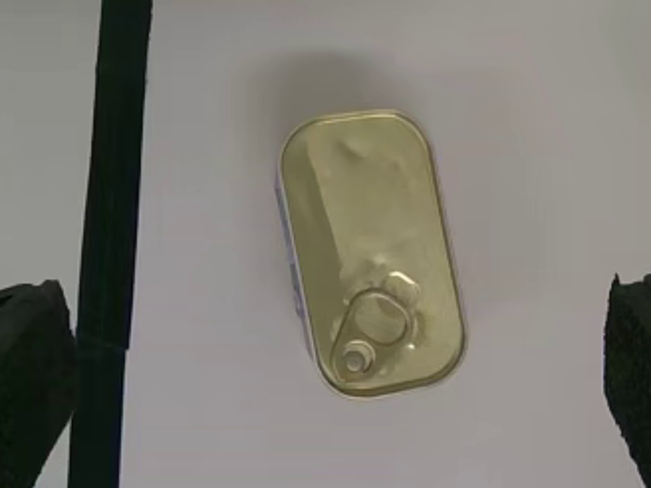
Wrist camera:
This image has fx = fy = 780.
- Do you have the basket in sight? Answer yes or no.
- no
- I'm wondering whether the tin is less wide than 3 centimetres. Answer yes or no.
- no
